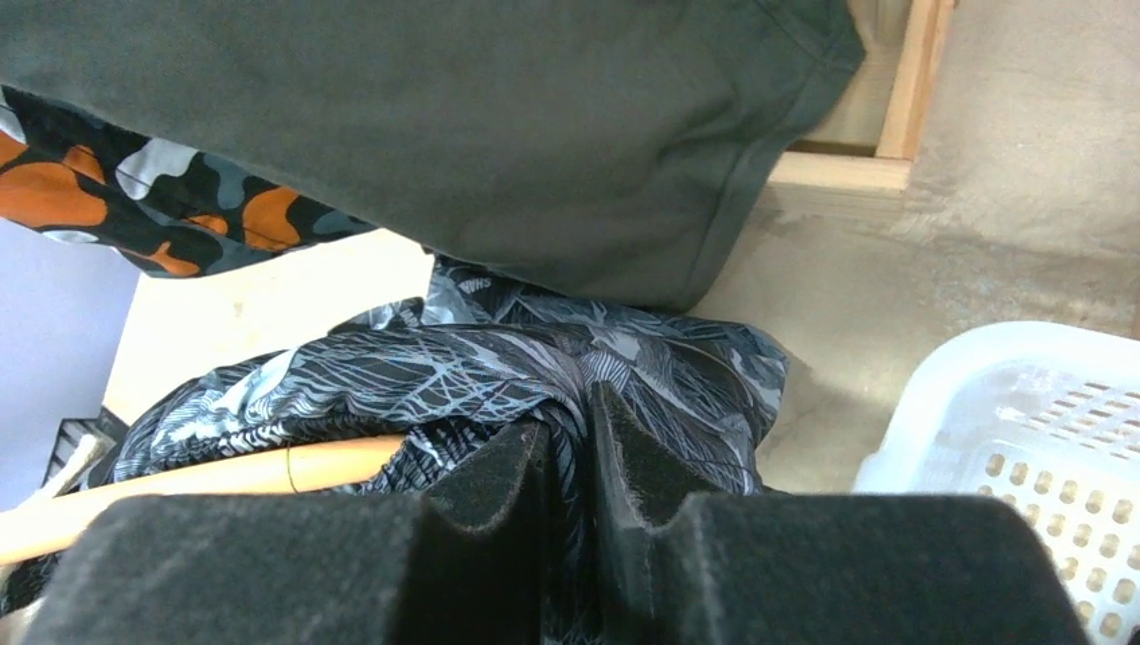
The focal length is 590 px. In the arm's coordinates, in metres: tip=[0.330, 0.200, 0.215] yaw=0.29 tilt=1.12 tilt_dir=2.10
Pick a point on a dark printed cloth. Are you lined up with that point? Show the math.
Dark printed cloth: pixel (472, 359)
Where the gripper would land if lowered vertically: (741, 413)
Gap right in the image ≈ -0.018 m
Gap up in the image ≈ 0.007 m
Image right, in the arm's axes = (cos(yaw), sin(yaw)) = (cos(0.29), sin(0.29)) = (0.958, 0.286)
Image up, in the arm's axes = (-sin(yaw), cos(yaw)) = (-0.286, 0.958)
Move = gap right × image right + gap up × image up = -0.018 × (0.958, 0.286) + 0.007 × (-0.286, 0.958) = (-0.019, 0.002) m
New position = tip + move = (0.330, 0.200) + (-0.019, 0.002) = (0.311, 0.202) m
Length of the move = √((-0.019)² + 0.002²) = 0.019 m
Lined up (within 0.02 m)? 0.019 < 0.02, so yes
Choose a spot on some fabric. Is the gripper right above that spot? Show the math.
Fabric: pixel (555, 135)
Where the gripper would land if lowered vertically: (741, 413)
Gap right in the image ≈ -0.032 m
Gap up in the image ≈ 0.101 m
Image right, in the arm's axes = (cos(yaw), sin(yaw)) = (cos(0.29), sin(0.29)) = (0.958, 0.286)
Image up, in the arm's axes = (-sin(yaw), cos(yaw)) = (-0.286, 0.958)
Move = gap right × image right + gap up × image up = -0.032 × (0.958, 0.286) + 0.101 × (-0.286, 0.958) = (-0.060, 0.088) m
New position = tip + move = (0.330, 0.200) + (-0.060, 0.088) = (0.270, 0.288) m
Length of the move = √((-0.060)² + 0.088²) = 0.107 m
Lined up (within 0.02 m)? 0.107 ≥ 0.02, so no
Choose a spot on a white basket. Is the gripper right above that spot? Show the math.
White basket: pixel (1015, 423)
Where the gripper would land if lowered vertically: (741, 413)
Gap right in the image ≈ 0.125 m
Gap up in the image ≈ -0.008 m
Image right, in the arm's axes = (cos(yaw), sin(yaw)) = (cos(0.29), sin(0.29)) = (0.958, 0.286)
Image up, in the arm's axes = (-sin(yaw), cos(yaw)) = (-0.286, 0.958)
Move = gap right × image right + gap up × image up = 0.125 × (0.958, 0.286) + (-0.008) × (-0.286, 0.958) = (0.122, 0.028) m
New position = tip + move = (0.330, 0.200) + (0.122, 0.028) = (0.452, 0.228) m
Length of the move = √(0.122² + 0.028²) = 0.125 m
Lined up (within 0.02 m)? 0.125 ≥ 0.02, so no
